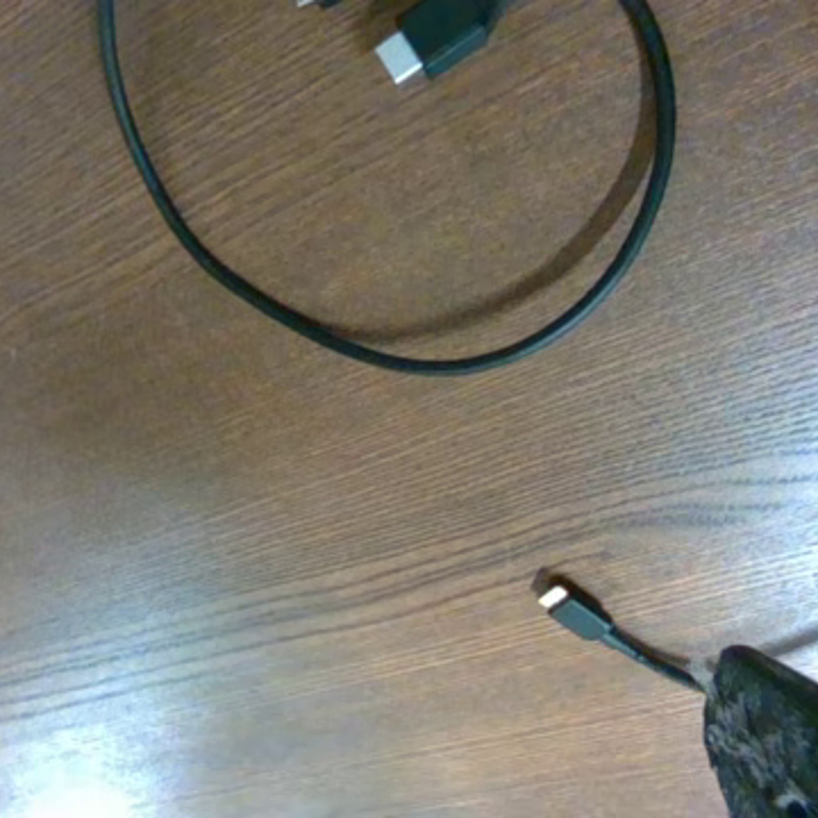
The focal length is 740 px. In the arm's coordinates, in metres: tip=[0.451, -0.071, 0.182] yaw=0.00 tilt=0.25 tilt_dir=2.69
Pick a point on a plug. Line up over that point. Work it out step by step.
Plug: at (428, 42)
Spot straight below the gripper: (471, 346)
Gap right in the image ≈ -0.017 m
Gap up in the image ≈ 0.098 m
Image right, in the arm's axes = (cos(yaw), sin(yaw)) = (cos(0.00), sin(0.00)) = (1.000, 0.000)
Image up, in the arm's axes = (-sin(yaw), cos(yaw)) = (0.000, 1.000)
Move = gap right * image right + gap up * image up = -0.017 * (1.000, 0.000) + 0.098 * (0.000, 1.000) = (-0.017, 0.098) m
Goal = tip + move = (0.451, -0.071) + (-0.017, 0.098) = (0.434, 0.027) m
Length of the move = sqrt((-0.017)^2 + 0.098^2) = 0.099 m
Already lined up (within 0.02 m)? 0.099 >= 0.02, so no
